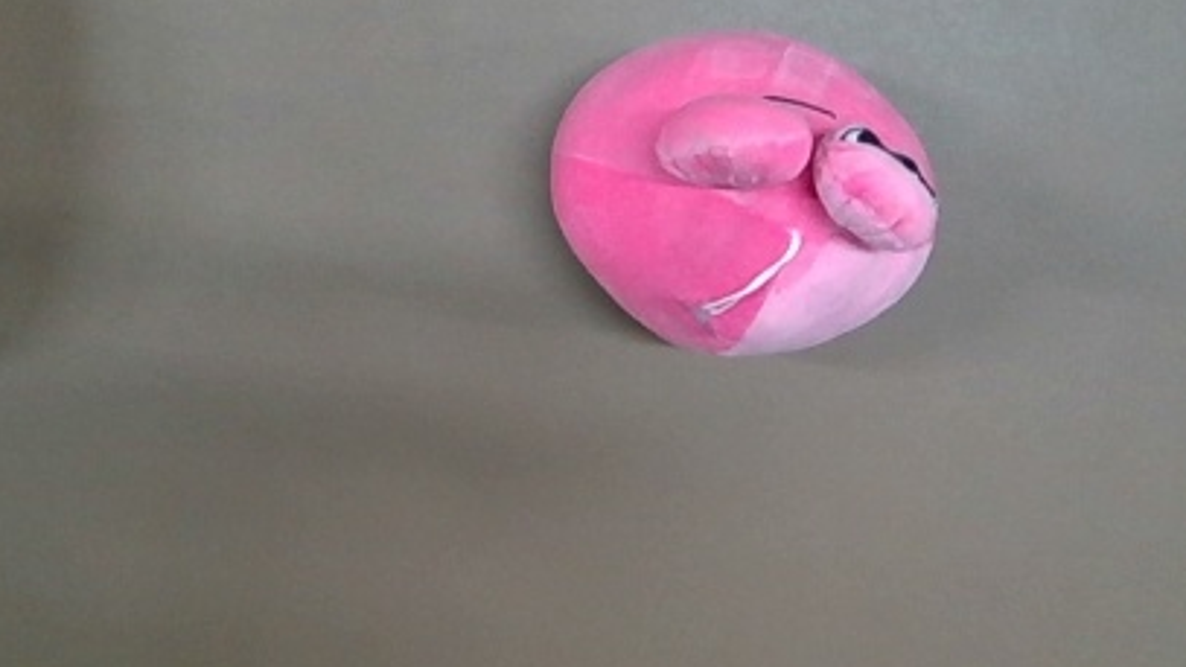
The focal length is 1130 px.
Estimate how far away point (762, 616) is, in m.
0.663
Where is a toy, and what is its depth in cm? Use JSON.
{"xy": [744, 190], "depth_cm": 47.0}
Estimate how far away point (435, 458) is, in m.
0.655
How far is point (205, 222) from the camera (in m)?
0.637
